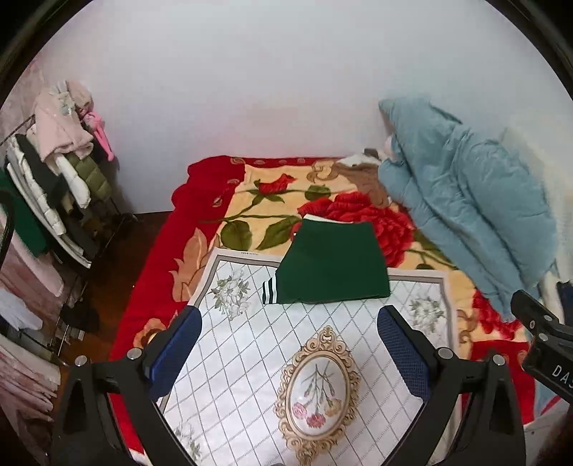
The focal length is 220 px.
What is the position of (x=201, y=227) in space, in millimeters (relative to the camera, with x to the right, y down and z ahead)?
(-333, -66, 783)

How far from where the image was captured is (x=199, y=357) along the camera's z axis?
468mm

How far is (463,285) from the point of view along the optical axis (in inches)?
21.28

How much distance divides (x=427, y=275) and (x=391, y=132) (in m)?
0.730

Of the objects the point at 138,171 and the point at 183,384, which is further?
the point at 138,171

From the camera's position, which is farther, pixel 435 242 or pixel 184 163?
pixel 184 163

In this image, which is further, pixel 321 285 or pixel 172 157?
pixel 172 157

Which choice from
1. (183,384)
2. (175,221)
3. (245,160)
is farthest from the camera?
(245,160)

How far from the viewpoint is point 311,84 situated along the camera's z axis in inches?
31.16

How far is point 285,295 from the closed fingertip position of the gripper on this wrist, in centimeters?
45.8

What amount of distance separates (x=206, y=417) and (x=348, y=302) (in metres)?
0.460

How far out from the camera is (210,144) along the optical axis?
3.434ft

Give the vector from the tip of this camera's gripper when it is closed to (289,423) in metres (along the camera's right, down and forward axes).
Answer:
(0.000, 0.346, 0.223)

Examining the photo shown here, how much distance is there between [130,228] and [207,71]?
4.321ft

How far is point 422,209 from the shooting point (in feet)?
2.226

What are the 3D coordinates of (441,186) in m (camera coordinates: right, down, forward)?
(0.536, -0.205, 0.625)

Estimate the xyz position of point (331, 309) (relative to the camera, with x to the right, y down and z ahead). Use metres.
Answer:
(0.108, 0.165, 0.541)

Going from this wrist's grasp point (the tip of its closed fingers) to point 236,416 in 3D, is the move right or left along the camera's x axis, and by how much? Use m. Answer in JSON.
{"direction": "left", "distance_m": 0.115}

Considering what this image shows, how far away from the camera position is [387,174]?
78.8 cm

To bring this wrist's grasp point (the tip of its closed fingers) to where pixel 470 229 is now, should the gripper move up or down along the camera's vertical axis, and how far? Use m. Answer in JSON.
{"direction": "up", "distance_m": 0.084}

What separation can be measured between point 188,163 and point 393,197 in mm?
1100

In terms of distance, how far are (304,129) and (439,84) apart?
0.748 m

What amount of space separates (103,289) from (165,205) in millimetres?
754

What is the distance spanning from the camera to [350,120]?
2.974 ft

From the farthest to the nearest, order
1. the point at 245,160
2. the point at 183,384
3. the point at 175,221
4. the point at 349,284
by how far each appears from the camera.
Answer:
the point at 245,160 > the point at 175,221 > the point at 349,284 > the point at 183,384

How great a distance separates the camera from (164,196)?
132.4 cm

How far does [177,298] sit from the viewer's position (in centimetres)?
59.1
